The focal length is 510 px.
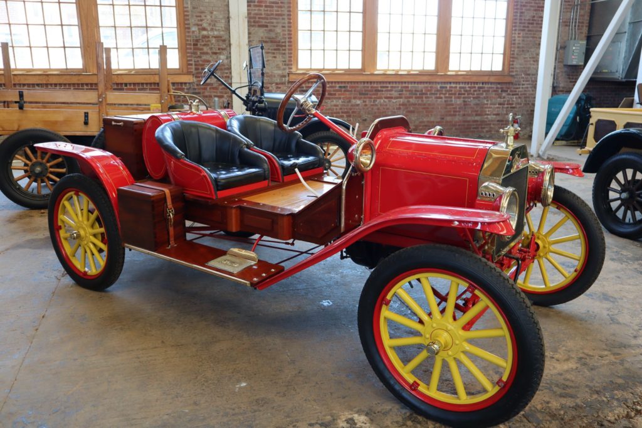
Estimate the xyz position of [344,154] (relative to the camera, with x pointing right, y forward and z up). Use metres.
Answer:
(0.27, 5.75, 0.68)

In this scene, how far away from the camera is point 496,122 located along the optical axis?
10469 mm

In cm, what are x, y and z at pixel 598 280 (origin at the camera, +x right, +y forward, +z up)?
(180, 331, -43)

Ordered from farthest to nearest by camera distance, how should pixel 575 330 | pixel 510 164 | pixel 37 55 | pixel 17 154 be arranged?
1. pixel 37 55
2. pixel 17 154
3. pixel 575 330
4. pixel 510 164

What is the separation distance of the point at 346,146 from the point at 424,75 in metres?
4.94

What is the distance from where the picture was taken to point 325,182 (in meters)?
3.39

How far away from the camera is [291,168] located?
3.33m

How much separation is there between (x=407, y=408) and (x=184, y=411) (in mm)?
903

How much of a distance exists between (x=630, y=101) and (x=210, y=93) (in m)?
6.71

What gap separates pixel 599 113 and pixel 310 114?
339 centimetres

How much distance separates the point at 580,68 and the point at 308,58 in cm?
561

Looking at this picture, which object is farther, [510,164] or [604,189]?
[604,189]

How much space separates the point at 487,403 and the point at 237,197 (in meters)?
1.73

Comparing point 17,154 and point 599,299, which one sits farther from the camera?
point 17,154

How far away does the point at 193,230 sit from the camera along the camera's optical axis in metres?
3.35

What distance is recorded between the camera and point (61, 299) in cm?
304

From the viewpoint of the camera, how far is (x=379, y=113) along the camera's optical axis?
9.79m

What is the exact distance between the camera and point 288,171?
332 centimetres

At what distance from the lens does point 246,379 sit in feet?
7.43

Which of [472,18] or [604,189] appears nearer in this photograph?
[604,189]

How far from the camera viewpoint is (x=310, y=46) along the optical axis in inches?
368

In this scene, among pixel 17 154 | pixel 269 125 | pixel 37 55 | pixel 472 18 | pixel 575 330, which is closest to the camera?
pixel 575 330

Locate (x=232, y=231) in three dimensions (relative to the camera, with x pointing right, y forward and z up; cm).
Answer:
(-50, 286, -10)
